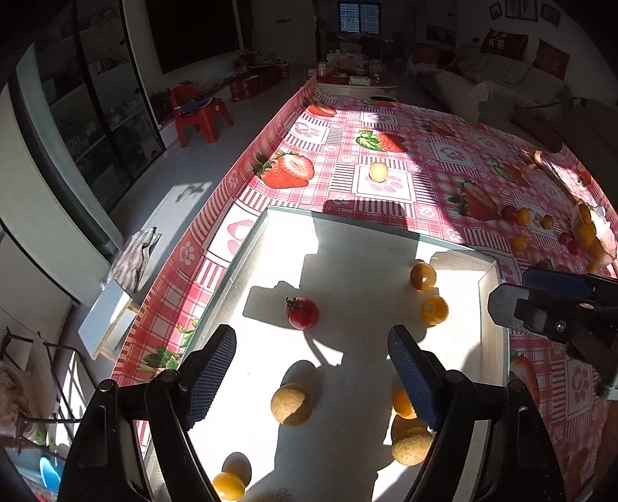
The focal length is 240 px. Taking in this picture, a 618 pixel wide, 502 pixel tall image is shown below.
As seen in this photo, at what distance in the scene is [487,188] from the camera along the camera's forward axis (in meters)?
0.266

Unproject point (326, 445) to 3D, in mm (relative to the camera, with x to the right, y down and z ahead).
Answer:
(10, 114, 119)

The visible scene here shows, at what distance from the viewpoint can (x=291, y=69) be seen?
3227mm

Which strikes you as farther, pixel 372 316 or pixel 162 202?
pixel 162 202

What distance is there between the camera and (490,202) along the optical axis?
248 millimetres

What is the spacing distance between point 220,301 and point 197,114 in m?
1.941

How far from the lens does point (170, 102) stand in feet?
4.719

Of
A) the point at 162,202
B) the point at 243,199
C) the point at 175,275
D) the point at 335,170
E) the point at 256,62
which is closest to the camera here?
the point at 175,275

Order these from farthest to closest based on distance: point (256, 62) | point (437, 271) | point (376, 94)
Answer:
point (256, 62)
point (376, 94)
point (437, 271)

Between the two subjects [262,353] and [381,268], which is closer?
[262,353]

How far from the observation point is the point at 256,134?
1645 millimetres

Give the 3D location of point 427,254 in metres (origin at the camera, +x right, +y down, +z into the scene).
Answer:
(0.096, -0.008, 0.179)

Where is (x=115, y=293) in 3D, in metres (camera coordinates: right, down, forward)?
(-0.696, 0.104, 0.632)

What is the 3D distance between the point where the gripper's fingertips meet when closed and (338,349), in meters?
0.042

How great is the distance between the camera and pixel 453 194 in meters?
0.257

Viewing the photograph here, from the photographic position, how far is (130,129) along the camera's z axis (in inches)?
45.59

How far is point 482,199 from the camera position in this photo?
25.0cm

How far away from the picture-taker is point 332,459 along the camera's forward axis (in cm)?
11.3

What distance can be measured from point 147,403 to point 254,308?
0.127 m

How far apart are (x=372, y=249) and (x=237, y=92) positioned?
3.147 m

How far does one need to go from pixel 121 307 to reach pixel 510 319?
894 mm

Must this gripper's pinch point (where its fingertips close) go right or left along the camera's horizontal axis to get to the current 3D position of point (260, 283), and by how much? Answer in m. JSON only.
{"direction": "left", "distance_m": 0.041}

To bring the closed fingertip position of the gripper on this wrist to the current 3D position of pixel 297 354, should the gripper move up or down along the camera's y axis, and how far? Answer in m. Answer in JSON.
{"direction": "down", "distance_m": 0.028}

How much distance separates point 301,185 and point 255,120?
2032mm

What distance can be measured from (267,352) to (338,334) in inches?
2.07

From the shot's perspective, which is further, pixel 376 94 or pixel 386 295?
pixel 376 94

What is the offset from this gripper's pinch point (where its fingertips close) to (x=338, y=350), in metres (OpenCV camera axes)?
(0.019, 0.025, 0.027)
